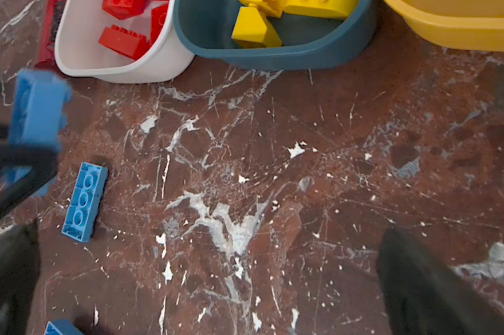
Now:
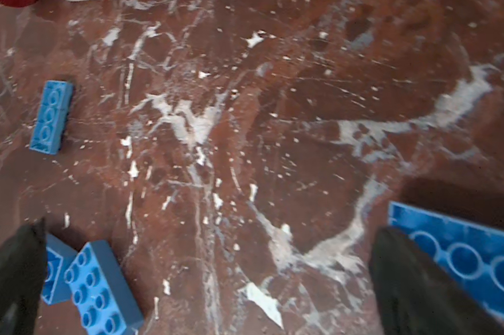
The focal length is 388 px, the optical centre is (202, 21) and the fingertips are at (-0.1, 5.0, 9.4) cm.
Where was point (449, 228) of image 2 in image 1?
out of view
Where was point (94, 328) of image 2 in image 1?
out of view
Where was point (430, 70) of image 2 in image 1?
[482, 212]
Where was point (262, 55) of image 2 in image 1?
[304, 168]
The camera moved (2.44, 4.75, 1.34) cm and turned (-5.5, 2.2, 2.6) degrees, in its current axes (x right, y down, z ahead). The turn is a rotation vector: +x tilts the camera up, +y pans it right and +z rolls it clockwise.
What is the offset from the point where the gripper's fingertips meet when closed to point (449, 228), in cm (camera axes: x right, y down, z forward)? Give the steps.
In image 1: out of view, so can't triangulate
Depth by eye: about 18.2 cm
Right of the camera: about 11.6 cm
Down from the camera: about 9.1 cm
Offset = (right, down, depth) - fingertips = (11.6, 9.1, 18.2) - (-0.1, 5.0, 9.4) = (11.7, 4.1, 8.8) cm
Between the fingers? no
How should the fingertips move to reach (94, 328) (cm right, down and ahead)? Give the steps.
In image 1: out of view, so can't triangulate
Depth by eye: about 27.1 cm
Right of the camera: about -7.5 cm
Down from the camera: about 20.2 cm
Offset = (right, down, depth) - fingertips = (-7.5, 20.2, 27.1) - (-0.1, 5.0, 9.4) = (-7.4, 15.2, 17.7) cm
Between the fingers? no
